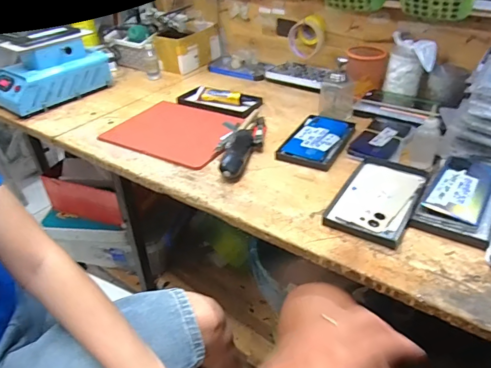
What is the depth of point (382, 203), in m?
0.600
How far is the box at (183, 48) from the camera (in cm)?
112.3
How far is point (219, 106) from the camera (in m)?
0.889
